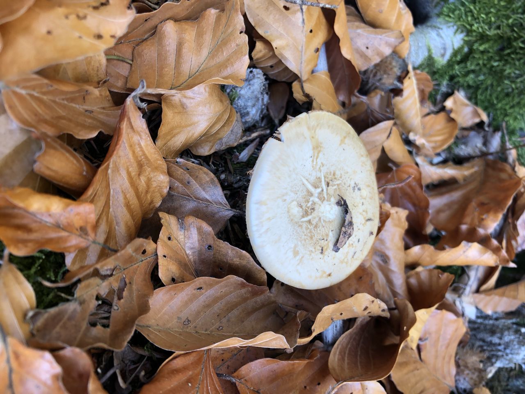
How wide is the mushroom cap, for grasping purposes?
That'd be about 8.2 cm.
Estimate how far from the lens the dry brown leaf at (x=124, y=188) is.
Looks like 20.9 cm.
